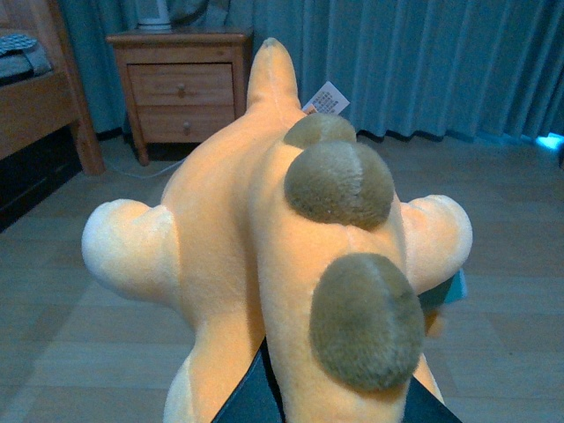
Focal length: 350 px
(1) Identify whichever of the plush toy at (x=265, y=239) and the spot at pixel (x=79, y=409) lies farther from the camera.
Solution: The spot at pixel (x=79, y=409)
(2) Identify whichever of the spot at pixel (x=336, y=265) and the spot at pixel (x=55, y=70) lies farther from the camera.
Solution: The spot at pixel (x=55, y=70)
(3) Identify whichever of the spot at pixel (x=149, y=26) and the spot at pixel (x=504, y=328) lies farther from the camera.
Solution: The spot at pixel (x=149, y=26)
(4) Identify whichever of the spot at pixel (x=338, y=219) and the spot at pixel (x=59, y=89) lies farther from the camera.
Solution: The spot at pixel (x=59, y=89)
